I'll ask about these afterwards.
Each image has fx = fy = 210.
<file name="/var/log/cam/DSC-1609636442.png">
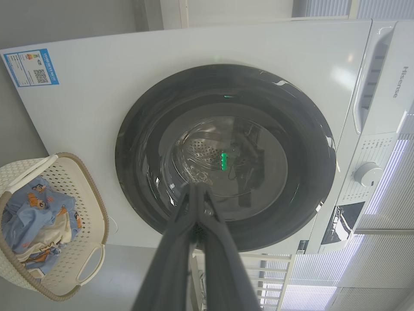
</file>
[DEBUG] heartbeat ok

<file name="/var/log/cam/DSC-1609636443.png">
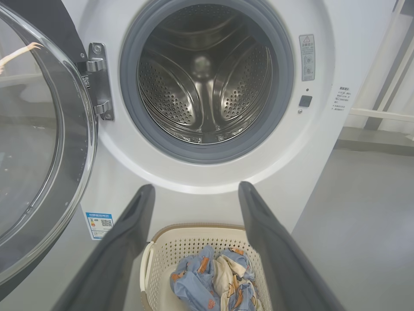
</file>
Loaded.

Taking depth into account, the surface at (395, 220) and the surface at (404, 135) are 841 mm apart.
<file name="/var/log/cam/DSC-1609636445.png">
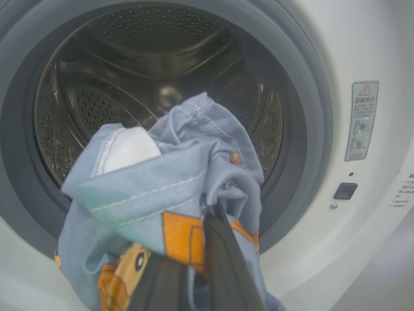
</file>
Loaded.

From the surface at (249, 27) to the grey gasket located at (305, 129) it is 96 mm.
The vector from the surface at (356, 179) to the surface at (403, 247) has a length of 876 mm.
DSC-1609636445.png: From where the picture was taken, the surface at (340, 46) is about 149 mm away.
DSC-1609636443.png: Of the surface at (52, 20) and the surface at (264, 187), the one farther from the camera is the surface at (264, 187).
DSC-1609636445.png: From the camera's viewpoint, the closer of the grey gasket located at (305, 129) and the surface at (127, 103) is the grey gasket located at (305, 129).
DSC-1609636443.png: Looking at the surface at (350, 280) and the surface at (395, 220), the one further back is the surface at (395, 220).
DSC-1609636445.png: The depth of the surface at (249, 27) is 133 mm.
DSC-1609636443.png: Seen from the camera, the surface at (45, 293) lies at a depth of 456 mm.
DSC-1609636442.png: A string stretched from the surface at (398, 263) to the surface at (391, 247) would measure 264 mm.
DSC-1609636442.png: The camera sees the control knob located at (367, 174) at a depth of 439 mm.
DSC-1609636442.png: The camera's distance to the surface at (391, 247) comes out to 1732 mm.
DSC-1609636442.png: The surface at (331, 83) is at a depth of 350 mm.
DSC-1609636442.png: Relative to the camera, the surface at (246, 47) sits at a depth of 338 mm.
